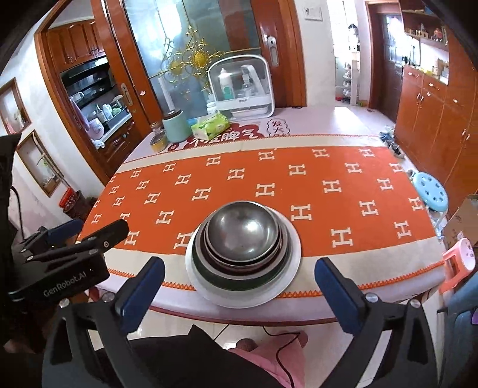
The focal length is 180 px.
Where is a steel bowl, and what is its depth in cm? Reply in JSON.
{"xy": [241, 231], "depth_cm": 28.2}
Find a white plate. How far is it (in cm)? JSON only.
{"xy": [251, 298], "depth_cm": 27.7}
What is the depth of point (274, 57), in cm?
62.6
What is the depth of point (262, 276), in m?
0.256
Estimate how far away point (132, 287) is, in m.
0.079
